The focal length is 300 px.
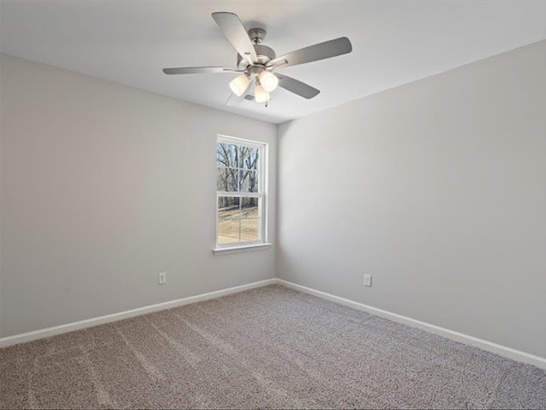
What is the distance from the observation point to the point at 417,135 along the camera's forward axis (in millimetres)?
2816

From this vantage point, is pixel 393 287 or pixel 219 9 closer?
pixel 219 9

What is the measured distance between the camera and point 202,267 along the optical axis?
357 centimetres

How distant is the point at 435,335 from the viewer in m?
2.65

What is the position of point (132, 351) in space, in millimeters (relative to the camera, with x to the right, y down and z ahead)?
(-1099, 1143, 2347)

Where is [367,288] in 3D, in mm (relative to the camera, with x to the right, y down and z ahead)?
(1020, 903, 3243)

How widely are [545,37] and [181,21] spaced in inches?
97.6

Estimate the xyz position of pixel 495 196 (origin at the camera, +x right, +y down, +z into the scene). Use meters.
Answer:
(1.74, -0.06, 2.35)

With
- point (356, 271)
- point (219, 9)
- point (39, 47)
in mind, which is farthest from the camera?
point (356, 271)

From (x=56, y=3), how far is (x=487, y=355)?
3814mm

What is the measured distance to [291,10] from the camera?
6.02ft

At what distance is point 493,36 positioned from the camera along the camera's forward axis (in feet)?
6.78

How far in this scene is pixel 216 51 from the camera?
2.33 meters

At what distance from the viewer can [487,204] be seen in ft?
7.84

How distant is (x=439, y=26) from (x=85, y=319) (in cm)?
368

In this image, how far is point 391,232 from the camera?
9.97 feet

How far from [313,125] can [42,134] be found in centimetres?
280

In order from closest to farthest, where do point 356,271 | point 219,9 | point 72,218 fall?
point 219,9 < point 72,218 < point 356,271

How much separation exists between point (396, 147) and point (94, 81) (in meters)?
2.95

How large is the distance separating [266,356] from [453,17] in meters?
2.64

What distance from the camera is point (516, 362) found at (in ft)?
7.27

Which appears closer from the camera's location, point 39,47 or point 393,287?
point 39,47
